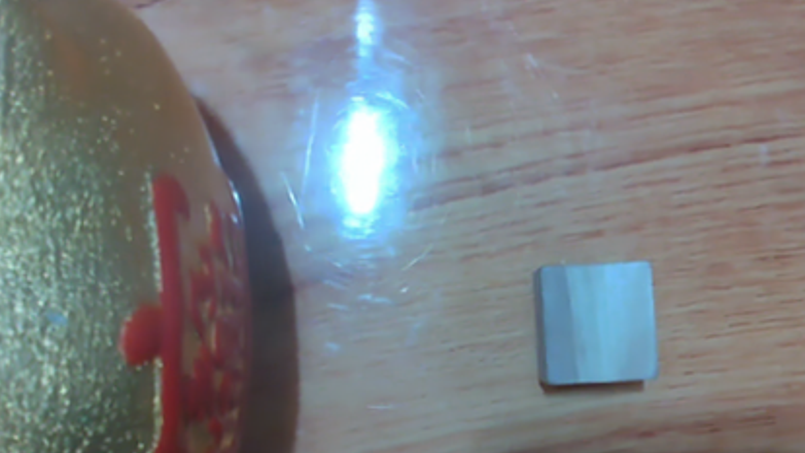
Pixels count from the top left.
Would the cube go between two walls 7 cm apart? Answer yes or no.
yes
The pig or the cube, farther from camera?
Given the pig and the cube, the farther one from the lens is the cube.
